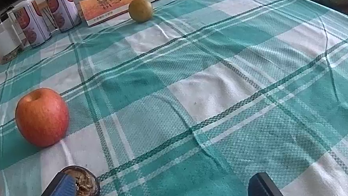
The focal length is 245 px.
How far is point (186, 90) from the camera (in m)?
0.279
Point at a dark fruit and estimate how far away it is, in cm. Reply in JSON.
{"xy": [84, 187], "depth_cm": 19.1}
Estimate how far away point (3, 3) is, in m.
2.284
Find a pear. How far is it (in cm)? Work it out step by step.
Pixel: (140, 9)
Opposite edges: (129, 15), (152, 5)
Span in pixels = √((152 − 129)² + (15 − 5)²) = 25 px
Real span ≈ 4.8 cm
Distance from the camera = focal length × real span ÷ span in pixels = 245 × 4.8 ÷ 25 = 47.0 cm
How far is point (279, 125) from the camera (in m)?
0.207
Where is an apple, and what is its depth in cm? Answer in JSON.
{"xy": [41, 116], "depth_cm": 24.5}
